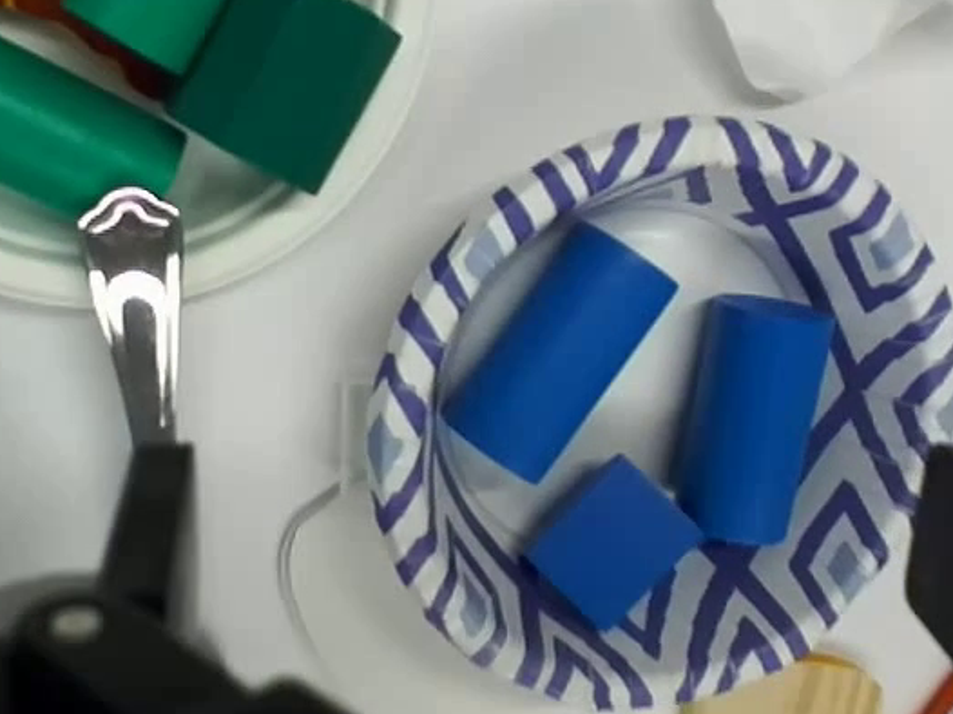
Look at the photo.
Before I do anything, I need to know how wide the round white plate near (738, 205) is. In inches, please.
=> 6.1 inches
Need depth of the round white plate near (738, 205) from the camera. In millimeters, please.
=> 343 millimeters
